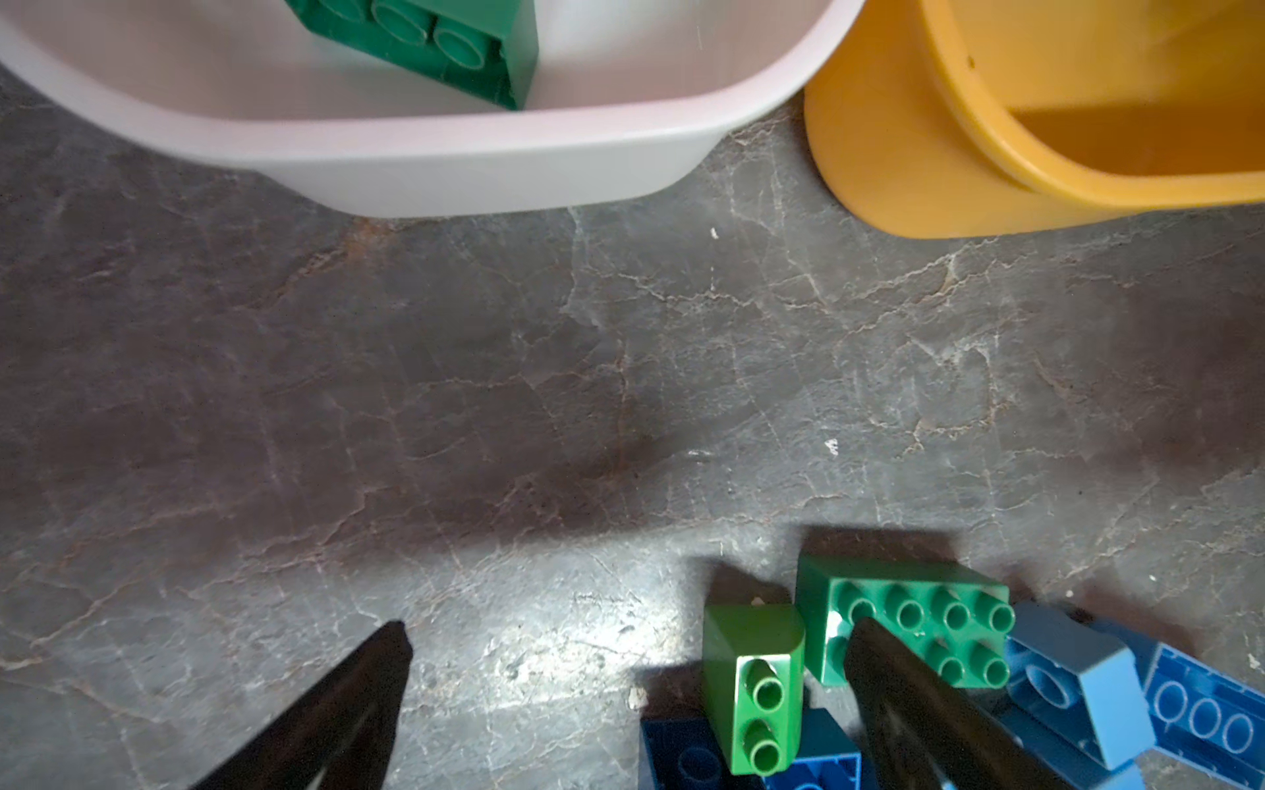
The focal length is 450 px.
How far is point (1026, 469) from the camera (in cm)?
16.7
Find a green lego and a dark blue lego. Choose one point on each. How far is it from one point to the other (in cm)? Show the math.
Green lego: pixel (937, 604), depth ≈ 14.1 cm
Dark blue lego: pixel (1074, 673), depth ≈ 13.8 cm
Offset across the image ≈ 4.4 cm
Depth offset = 14.1 - 13.8 = 0.3 cm
Distance = sqrt(offset across the image^2 + depth offset^2) = sqrt(4.4^2 + 0.3^2) = 4.4 cm
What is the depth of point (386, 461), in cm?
13.7
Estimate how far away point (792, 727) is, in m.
0.13
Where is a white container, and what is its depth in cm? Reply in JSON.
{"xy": [213, 80], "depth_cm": 10.6}
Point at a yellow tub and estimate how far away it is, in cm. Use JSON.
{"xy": [995, 116], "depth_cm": 8.7}
